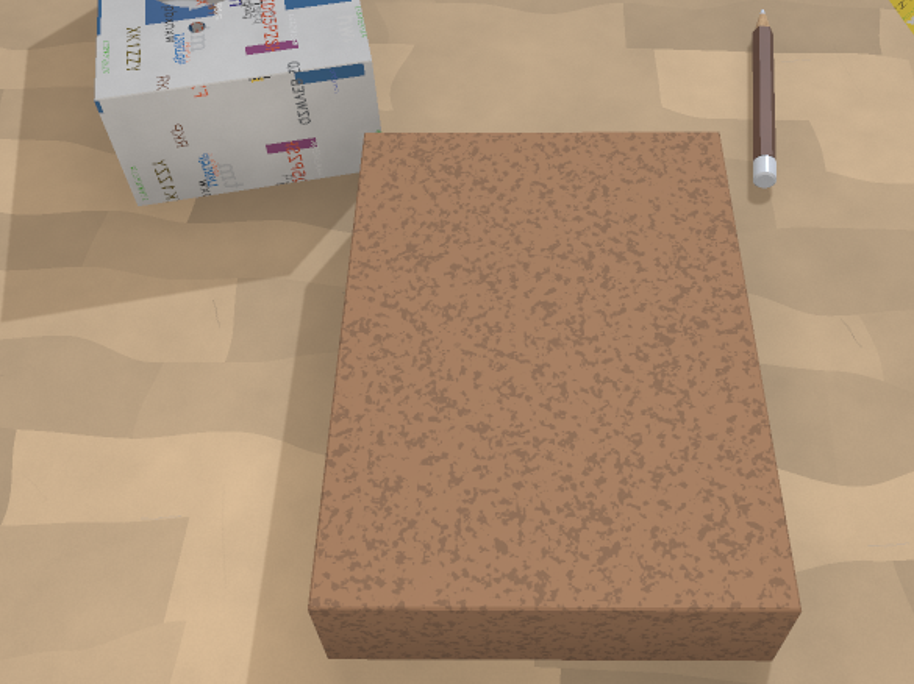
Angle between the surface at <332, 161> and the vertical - 0°
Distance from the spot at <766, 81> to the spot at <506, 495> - 27 cm
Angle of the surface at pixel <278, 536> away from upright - 90°
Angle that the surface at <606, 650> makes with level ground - 90°
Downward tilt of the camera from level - 55°
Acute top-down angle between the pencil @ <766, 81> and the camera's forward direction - 13°
